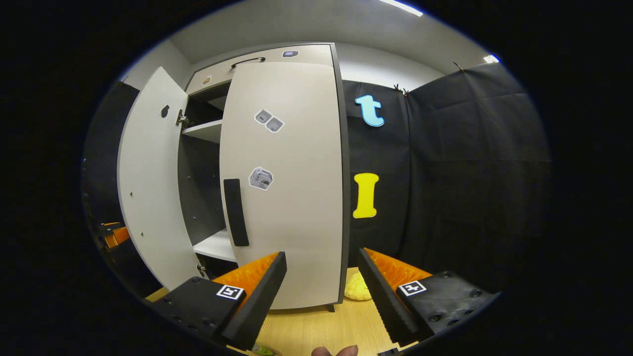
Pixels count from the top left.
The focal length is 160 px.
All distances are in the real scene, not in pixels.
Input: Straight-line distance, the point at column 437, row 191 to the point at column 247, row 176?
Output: 95.5 cm
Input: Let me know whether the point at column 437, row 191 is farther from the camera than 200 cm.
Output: no
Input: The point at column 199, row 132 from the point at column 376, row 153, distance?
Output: 93.1 cm
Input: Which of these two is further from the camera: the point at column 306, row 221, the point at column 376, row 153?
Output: the point at column 376, row 153
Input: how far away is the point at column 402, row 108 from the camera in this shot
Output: 95.8 cm
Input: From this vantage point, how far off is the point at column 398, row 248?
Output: 99.1 cm
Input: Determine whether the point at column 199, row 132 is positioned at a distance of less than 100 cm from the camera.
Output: yes
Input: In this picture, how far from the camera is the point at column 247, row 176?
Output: 30.1 cm
